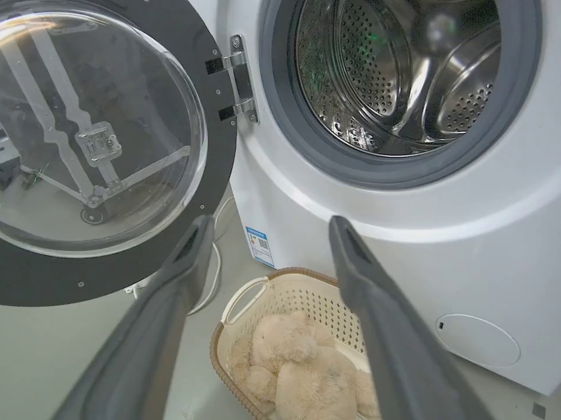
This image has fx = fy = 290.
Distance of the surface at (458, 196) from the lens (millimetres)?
372 millimetres
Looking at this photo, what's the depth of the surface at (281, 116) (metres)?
0.480 metres
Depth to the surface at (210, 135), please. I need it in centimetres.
47.7 centimetres
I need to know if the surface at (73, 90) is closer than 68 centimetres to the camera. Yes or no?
yes
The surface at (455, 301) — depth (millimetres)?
438 millimetres
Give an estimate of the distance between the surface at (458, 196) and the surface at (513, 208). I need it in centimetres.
5.7 centimetres
